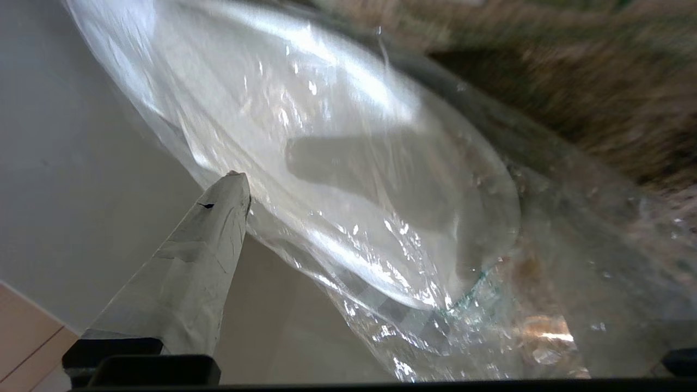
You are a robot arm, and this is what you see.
### Of pixel (145, 211) and pixel (50, 190), which lies nearer to the camera?
pixel (50, 190)

### Pixel (104, 198) is how far from the camera in inches? No need to be exact.
11

### Tell me the distance from the camera to pixel (56, 303). Report lengths in inches. No need to be exact.
10

### depth from camera for pixel (47, 191)
Report lengths in inches. No need to be exact.
10

### How far does the camera sit from pixel (59, 226) in inches? No need to be exact.
10

### What's the depth of pixel (52, 207) in this frame in inches? No need to be exact.
10

